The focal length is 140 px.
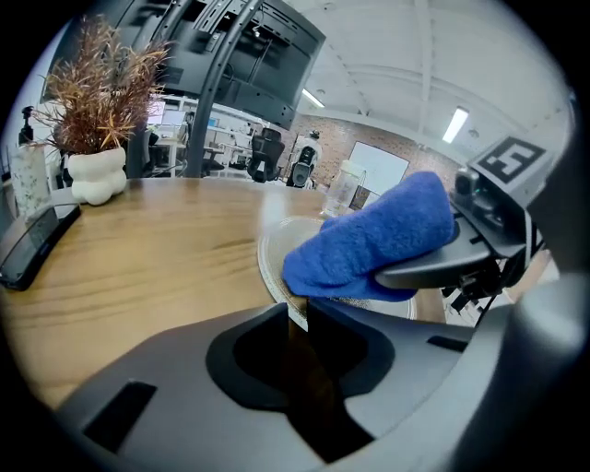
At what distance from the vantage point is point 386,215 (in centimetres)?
8.4

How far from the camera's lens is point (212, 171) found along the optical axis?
6.617 ft

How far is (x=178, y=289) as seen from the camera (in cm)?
9.2

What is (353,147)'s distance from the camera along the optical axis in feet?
8.65

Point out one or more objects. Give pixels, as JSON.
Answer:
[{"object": "white vase", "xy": [97, 175]}]

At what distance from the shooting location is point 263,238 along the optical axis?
0.593 feet

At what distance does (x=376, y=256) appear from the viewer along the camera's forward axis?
0.10 meters

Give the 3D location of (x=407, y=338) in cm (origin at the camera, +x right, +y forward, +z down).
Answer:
(4.4, 3.9, 4.1)

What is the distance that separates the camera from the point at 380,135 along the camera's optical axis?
9.222 feet

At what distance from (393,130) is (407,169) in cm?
107.7

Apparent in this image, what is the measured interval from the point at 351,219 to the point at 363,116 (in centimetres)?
458.4

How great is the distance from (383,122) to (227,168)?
4008 mm

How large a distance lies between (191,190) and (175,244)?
0.590 ft

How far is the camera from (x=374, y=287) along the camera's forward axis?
119 millimetres

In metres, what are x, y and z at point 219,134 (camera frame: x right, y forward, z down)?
(-1.581, 2.309, -2.106)

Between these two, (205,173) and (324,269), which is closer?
(324,269)

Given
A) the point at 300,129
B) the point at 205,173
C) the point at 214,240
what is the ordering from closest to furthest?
the point at 214,240
the point at 205,173
the point at 300,129

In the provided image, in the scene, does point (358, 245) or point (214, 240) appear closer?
point (358, 245)
